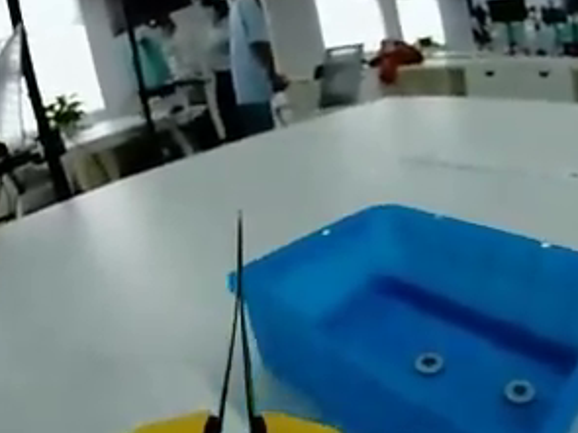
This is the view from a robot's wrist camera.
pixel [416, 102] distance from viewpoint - 101.9 centimeters
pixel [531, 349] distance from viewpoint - 17.8 centimeters
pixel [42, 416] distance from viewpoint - 18.3 centimeters
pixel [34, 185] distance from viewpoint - 201.1 centimeters
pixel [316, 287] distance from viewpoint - 23.8 centimeters
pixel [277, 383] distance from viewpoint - 20.1 centimeters
